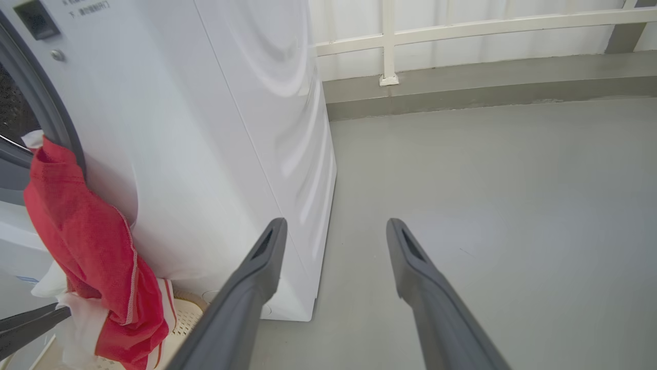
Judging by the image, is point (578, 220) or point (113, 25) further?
point (578, 220)

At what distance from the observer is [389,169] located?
2.396 ft

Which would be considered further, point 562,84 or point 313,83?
point 562,84

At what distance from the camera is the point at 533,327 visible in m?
0.383

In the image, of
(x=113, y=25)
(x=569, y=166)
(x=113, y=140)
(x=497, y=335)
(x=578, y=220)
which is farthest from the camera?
(x=569, y=166)

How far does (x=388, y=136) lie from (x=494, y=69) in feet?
1.773

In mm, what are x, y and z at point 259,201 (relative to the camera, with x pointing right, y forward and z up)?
(-69, 261, 5)

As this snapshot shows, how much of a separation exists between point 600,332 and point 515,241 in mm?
189

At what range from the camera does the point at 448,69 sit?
103.5cm

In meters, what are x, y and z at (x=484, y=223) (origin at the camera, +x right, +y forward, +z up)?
(0.342, 0.540, -0.039)

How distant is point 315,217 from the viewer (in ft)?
1.583

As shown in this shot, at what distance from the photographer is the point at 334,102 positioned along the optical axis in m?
0.964

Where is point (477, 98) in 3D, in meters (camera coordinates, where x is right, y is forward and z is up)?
(0.534, 0.877, 0.378)

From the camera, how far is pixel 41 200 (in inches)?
8.96

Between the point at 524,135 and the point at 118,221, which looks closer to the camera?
the point at 118,221

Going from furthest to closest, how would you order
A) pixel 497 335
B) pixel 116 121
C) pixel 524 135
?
pixel 524 135 > pixel 497 335 > pixel 116 121

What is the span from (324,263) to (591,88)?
1.069 meters

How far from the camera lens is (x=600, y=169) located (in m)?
0.589

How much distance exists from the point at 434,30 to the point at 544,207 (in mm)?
721

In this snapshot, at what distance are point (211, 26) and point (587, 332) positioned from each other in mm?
612

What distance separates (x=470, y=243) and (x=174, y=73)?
0.552 metres

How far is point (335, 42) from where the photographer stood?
3.080 feet

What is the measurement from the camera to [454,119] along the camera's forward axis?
2.867 ft
